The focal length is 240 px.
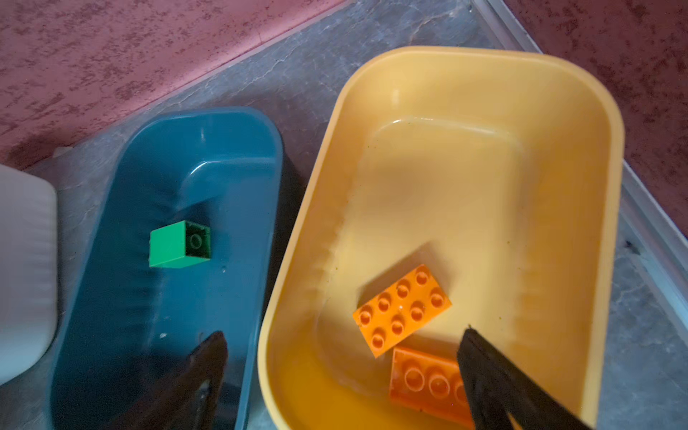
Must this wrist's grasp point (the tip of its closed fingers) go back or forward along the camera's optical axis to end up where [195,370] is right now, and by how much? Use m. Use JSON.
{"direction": "back", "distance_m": 0.018}

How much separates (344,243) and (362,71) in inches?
4.98

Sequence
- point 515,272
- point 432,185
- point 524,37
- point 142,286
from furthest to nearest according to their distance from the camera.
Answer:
point 524,37, point 142,286, point 432,185, point 515,272

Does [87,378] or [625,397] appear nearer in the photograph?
[625,397]

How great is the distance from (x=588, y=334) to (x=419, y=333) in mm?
94

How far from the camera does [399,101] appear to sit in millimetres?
204

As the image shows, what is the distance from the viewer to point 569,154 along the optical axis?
0.155m

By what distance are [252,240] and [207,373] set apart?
0.157 meters

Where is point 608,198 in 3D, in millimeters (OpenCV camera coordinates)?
(135, -5, 121)

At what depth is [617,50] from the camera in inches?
7.91

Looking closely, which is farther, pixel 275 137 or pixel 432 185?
pixel 432 185

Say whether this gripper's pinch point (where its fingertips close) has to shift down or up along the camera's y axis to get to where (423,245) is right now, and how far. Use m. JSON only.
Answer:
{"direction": "up", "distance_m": 0.023}

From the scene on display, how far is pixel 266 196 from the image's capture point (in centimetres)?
24.1

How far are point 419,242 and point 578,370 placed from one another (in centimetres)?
10.6

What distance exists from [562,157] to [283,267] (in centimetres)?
19.5

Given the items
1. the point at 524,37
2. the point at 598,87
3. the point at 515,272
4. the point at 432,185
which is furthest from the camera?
the point at 524,37

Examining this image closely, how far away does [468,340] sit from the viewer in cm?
8.8

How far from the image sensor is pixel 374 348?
0.164 m

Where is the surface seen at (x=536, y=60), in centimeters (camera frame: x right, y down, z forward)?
(12.1, -8.5, 14.7)

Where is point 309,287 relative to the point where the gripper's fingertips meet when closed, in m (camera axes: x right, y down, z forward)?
(-0.022, 0.006, 0.089)

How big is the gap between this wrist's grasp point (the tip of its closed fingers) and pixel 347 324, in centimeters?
10.6

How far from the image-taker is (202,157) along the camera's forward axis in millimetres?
257

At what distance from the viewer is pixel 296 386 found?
0.154m

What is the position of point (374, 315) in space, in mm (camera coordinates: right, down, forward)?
(25, 72, 173)

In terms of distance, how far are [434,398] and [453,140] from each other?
18.3cm

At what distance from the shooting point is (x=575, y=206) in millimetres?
141

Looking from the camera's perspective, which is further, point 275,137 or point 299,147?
point 299,147
